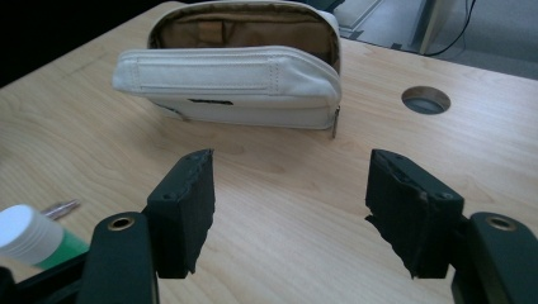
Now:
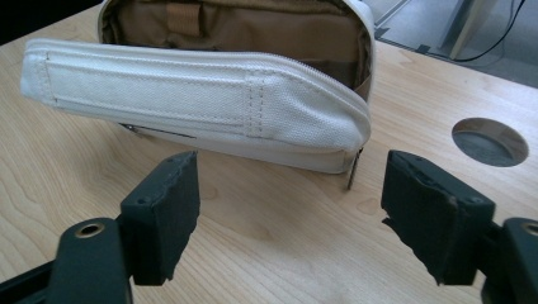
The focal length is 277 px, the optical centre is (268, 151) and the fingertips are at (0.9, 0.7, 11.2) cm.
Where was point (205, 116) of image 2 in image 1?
[244, 85]
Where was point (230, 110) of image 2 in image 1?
[259, 80]
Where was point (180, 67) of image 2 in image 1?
[228, 58]
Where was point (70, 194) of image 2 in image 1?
[136, 162]
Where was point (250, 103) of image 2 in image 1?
[270, 74]
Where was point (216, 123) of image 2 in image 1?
[250, 89]
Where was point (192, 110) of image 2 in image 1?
[236, 82]
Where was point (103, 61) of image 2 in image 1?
[177, 59]
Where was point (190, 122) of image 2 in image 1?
[234, 90]
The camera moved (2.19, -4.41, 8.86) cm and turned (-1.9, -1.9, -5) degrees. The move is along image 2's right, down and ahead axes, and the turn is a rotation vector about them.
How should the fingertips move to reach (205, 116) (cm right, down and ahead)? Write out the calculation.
Same point in image 1: (244, 85)
Lens distortion: small
Corrected for the turn = (244, 85) rotated by (1.9, 1.9, 5) degrees = (259, 74)
Parallax in x = 259 - 205 = 54 px
Pixels from centre = 259 - 268 = -9 px
Depth = (focal length * move right - pixels from centre * move ahead) / parallax = (277 * 2.19 - (-9) * 8.86) / 54 = (606.63 - (-79.74)) / 54 = 686.37 / 54 = 12.7 cm
Right of the camera = (x - centre x) * depth / focal length = (205 - 268) * 12.7 / 277 = -2.9 cm
Down from the camera = (y - centre y) * depth / focal length = (116 - 151) * 12.7 / 277 = -1.6 cm
From the fingertips = (right, down, depth) - fingertips = (-2.9, -1.6, 12.7) - (0.9, 0.7, 11.2) = (-3.8, -2.3, 1.5) cm
Between the fingers? no
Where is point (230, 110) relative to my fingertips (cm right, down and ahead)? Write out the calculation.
Same point in image 1: (259, 80)
Lens distortion: small
Corrected for the turn = (259, 80) rotated by (1.9, 1.9, 5) degrees = (275, 70)
Parallax in x = 275 - 230 = 45 px
Pixels from centre = 275 - 268 = 7 px
Depth = (focal length * move right - pixels from centre * move ahead) / parallax = (277 * 2.19 - 7 * 8.86) / 45 = (606.63 - 62.02) / 45 = 544.61 / 45 = 12.1 cm
Right of the camera = (x - centre x) * depth / focal length = (230 - 268) * 12.1 / 277 = -1.7 cm
Down from the camera = (y - centre y) * depth / focal length = (110 - 151) * 12.1 / 277 = -1.8 cm
From the fingertips = (right, down, depth) - fingertips = (-1.7, -1.8, 12.1) - (0.9, 0.7, 11.2) = (-2.6, -2.5, 0.9) cm
Between the fingers? no
